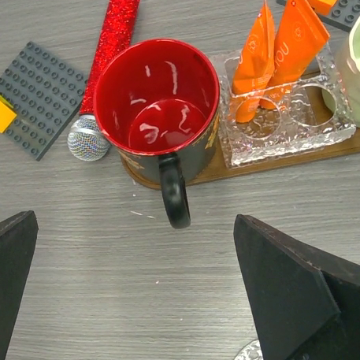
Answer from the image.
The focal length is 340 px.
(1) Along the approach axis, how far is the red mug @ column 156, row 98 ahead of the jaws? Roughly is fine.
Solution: 9 in
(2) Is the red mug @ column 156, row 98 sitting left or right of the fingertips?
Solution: right
